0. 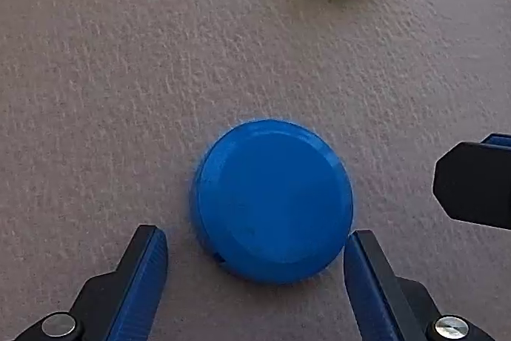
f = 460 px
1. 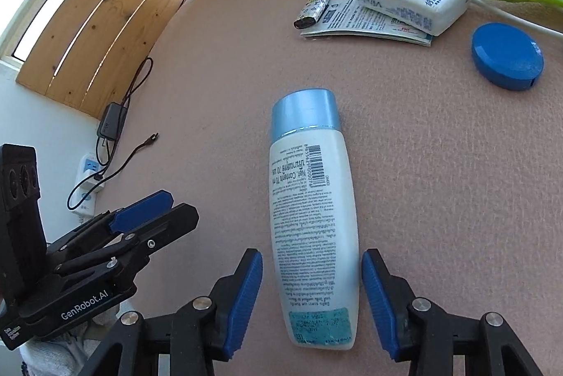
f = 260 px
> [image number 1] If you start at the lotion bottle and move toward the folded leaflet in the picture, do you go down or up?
up
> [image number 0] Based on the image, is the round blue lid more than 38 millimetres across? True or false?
true
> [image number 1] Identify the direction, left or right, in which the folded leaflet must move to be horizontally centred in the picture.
left
